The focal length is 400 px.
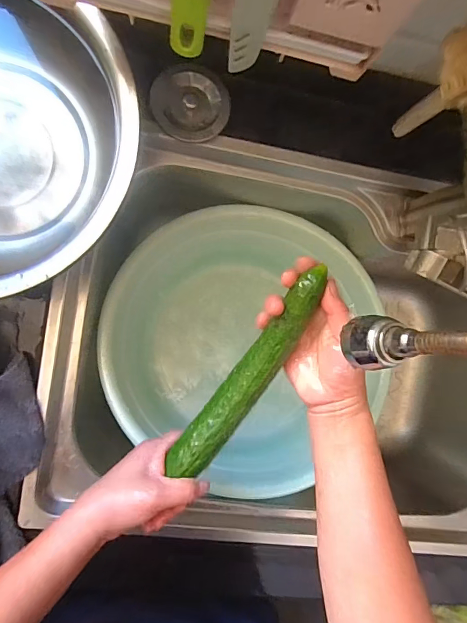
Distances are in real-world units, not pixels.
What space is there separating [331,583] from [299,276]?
0.252m

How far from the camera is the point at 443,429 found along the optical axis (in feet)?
2.034

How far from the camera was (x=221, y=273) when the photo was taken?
604mm

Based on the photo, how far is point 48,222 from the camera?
1.266 feet

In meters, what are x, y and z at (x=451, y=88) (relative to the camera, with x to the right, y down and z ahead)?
(0.149, -0.152, 0.272)

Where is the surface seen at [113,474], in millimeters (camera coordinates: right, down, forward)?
(-106, 144, 350)

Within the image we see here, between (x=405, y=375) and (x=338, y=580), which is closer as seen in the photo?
(x=338, y=580)

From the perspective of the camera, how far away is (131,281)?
0.513 meters

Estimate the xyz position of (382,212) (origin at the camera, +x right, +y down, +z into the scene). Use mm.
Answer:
(179, -119, 478)

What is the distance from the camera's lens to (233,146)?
0.437m

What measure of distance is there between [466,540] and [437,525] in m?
0.038

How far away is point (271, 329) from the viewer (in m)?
0.356

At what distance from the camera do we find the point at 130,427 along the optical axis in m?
0.475

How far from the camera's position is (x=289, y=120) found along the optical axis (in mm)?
474

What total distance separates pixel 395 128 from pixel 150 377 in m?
0.454

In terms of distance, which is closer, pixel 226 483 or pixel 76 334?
pixel 76 334

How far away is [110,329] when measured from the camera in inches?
19.49

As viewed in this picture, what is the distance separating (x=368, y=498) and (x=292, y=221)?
0.369 meters

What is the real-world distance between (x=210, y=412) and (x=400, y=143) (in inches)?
15.04

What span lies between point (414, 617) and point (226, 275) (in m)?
0.445

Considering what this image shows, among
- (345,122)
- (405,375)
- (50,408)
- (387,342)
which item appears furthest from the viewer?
(405,375)

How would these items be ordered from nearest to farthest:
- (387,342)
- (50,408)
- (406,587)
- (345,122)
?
1. (387,342)
2. (406,587)
3. (50,408)
4. (345,122)
